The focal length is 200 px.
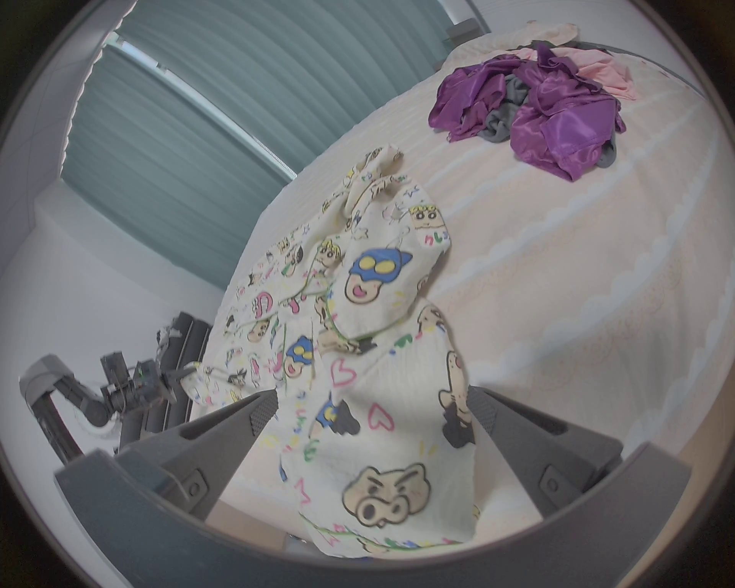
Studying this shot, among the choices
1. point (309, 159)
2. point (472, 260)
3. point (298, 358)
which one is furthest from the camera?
point (309, 159)

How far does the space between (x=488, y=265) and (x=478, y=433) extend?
114mm

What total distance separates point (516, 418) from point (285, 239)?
1.579 ft

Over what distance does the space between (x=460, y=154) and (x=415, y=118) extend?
31.9 cm

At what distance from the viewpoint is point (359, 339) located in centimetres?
14.0

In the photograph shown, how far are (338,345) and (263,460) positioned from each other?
0.577 feet

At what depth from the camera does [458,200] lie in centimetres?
18.6

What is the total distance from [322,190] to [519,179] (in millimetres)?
482

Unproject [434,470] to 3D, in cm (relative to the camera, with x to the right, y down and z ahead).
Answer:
(3.7, 9.6, 8.2)

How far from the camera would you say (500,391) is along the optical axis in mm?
93

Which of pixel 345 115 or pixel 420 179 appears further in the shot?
pixel 345 115

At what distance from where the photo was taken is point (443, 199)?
0.653ft

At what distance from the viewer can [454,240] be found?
0.546 ft

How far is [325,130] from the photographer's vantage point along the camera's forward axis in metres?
1.17

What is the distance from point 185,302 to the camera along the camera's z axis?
1.61 metres

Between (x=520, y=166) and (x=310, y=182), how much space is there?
0.71 meters

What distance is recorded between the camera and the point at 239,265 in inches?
31.65

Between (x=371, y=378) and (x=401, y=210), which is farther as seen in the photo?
(x=401, y=210)

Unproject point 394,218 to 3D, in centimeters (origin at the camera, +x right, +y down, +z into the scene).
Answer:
(3.3, -9.0, 22.6)

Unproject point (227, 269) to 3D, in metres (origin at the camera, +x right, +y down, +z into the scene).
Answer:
(-1.603, -0.287, 1.990)

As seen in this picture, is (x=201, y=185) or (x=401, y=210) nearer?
(x=401, y=210)

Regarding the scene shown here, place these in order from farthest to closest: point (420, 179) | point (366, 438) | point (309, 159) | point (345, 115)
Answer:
point (309, 159) > point (345, 115) > point (420, 179) > point (366, 438)

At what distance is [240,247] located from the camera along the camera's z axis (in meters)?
1.82
